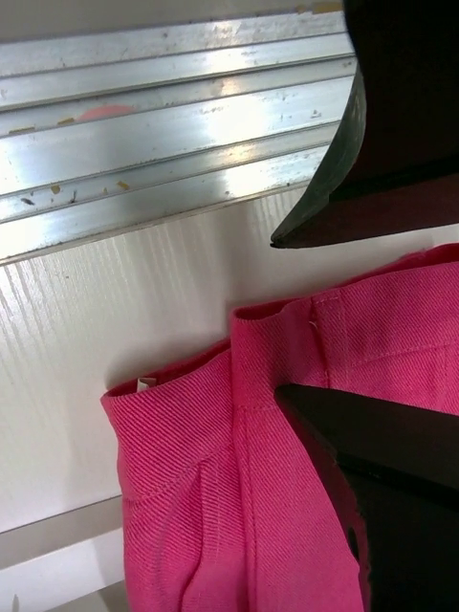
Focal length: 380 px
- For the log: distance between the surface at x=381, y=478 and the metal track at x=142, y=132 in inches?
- 5.8 in
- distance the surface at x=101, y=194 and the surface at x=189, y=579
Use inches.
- 6.6 in
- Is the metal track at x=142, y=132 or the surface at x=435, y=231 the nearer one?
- the metal track at x=142, y=132
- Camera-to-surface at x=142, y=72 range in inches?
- 5.9 in
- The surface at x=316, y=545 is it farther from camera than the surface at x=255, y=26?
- yes
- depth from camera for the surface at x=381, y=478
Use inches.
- 2.8 in
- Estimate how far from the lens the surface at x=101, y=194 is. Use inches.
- 6.0 in
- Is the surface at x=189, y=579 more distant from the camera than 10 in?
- no
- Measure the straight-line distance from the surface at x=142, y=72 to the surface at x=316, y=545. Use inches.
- 9.1 in
